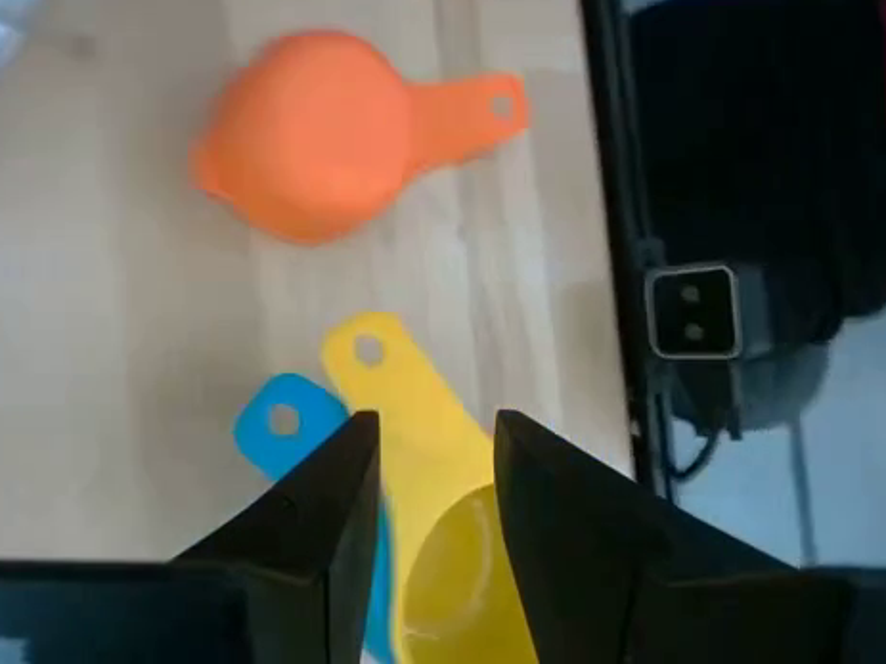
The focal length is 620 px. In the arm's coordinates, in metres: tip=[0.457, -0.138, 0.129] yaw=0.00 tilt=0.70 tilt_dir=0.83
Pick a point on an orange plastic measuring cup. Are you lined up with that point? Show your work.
Orange plastic measuring cup: pixel (326, 131)
Where the gripper would land, going straight down: (273, 428)
Error right in the picture ≈ 0.014 m
Error up in the picture ≈ 0.093 m
Picture right, in the arm's axes = (cos(yaw), sin(yaw)) = (cos(0.00), sin(0.00)) = (1.000, 0.000)
Picture up, in the arm's axes = (-sin(yaw), cos(yaw)) = (0.000, 1.000)
Move = error right · picture right + error up · picture up = 0.014 · (1.000, 0.000) + 0.093 · (0.000, 1.000) = (0.014, 0.093) m
Goal = tip + move = (0.457, -0.138) + (0.014, 0.093) = (0.471, -0.045) m
Length of the move = √(0.014² + 0.093²) = 0.094 m
Lined up (within 0.02 m)? 0.094 ≥ 0.02, so no
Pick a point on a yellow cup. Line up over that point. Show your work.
Yellow cup: pixel (458, 613)
Where the gripper would land, going straight down: (273, 428)
Error right in the picture ≈ 0.081 m
Error up in the picture ≈ -0.070 m
Picture right, in the arm's axes = (cos(yaw), sin(yaw)) = (cos(0.00), sin(0.00)) = (1.000, 0.000)
Picture up, in the arm's axes = (-sin(yaw), cos(yaw)) = (0.000, 1.000)
Move = error right · picture right + error up · picture up = 0.081 · (1.000, 0.000) + (-0.070) · (0.000, 1.000) = (0.081, -0.070) m
Goal = tip + move = (0.457, -0.138) + (0.081, -0.070) = (0.538, -0.208) m
Length of the move = √(0.081² + (-0.070)²) = 0.107 m
Lined up to begin with (within 0.02 m)? 0.107 ≥ 0.02, so no
